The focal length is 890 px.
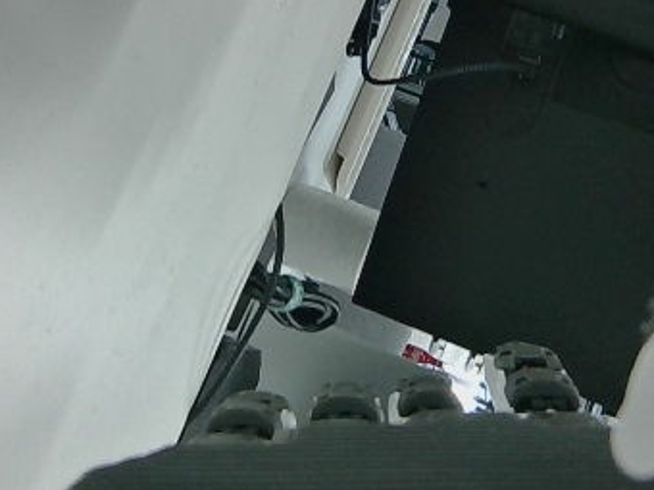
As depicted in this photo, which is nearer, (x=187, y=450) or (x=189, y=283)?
(x=187, y=450)

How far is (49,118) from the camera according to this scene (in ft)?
0.77

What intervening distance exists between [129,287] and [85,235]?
2.23 inches

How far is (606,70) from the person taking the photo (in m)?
0.67

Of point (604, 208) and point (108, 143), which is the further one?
point (604, 208)

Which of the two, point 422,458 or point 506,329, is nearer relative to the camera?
point 422,458

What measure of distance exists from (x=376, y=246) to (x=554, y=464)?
634mm

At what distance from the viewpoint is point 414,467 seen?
0.330 feet

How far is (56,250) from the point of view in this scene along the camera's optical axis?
0.881ft

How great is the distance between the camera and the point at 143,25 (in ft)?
0.86

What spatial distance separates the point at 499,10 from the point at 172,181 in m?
0.44

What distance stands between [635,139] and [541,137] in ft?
0.23

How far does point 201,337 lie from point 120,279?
0.13 m

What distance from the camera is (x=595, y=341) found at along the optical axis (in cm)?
68.3

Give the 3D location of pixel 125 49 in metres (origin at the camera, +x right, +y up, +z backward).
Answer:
(-0.059, 0.057, -0.258)

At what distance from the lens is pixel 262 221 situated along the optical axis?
477 mm

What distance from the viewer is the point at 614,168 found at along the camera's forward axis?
669mm

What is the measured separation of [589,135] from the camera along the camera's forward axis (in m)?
0.67

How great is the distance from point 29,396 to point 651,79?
0.53 m

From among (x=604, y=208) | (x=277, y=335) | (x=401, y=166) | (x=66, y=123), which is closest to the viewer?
(x=66, y=123)

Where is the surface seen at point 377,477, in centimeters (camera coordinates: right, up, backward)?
(0.6, -2.5, -9.9)

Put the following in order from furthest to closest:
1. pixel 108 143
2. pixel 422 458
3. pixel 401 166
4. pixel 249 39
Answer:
pixel 401 166 > pixel 249 39 > pixel 108 143 > pixel 422 458

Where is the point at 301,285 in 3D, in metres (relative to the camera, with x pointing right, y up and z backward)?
(-0.018, -0.028, -0.635)
